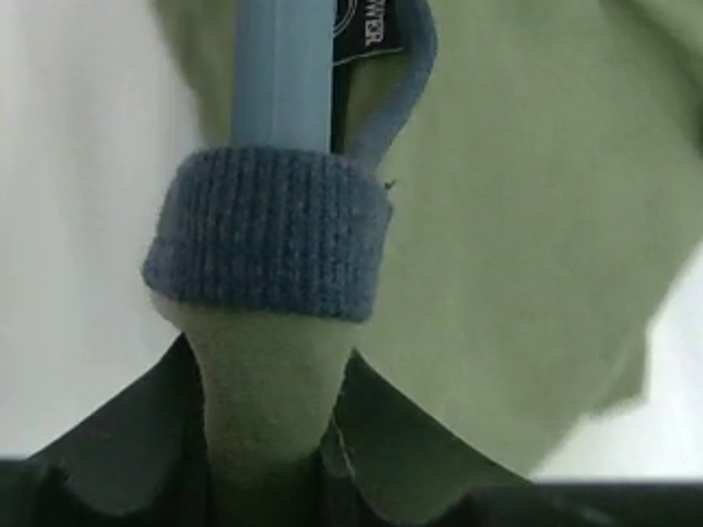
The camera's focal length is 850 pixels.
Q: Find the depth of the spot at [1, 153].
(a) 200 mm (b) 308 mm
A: (b) 308 mm
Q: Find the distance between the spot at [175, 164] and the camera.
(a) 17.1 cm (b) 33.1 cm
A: (b) 33.1 cm
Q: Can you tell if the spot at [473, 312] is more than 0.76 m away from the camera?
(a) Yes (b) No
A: (b) No
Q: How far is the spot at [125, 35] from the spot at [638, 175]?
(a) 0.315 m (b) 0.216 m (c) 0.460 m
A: (b) 0.216 m
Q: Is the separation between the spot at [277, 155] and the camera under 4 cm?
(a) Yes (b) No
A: (b) No
